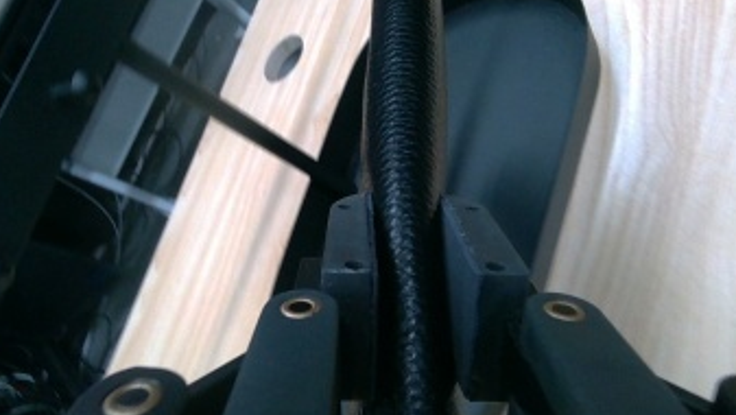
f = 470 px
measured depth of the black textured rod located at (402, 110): 4.5 inches
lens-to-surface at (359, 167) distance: 13.0 inches
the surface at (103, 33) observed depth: 7.0 inches
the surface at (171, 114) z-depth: 60.0 inches
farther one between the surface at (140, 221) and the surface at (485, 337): the surface at (140, 221)
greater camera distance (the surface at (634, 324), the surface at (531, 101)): the surface at (531, 101)
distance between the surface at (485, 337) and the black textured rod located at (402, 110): 2.3 inches
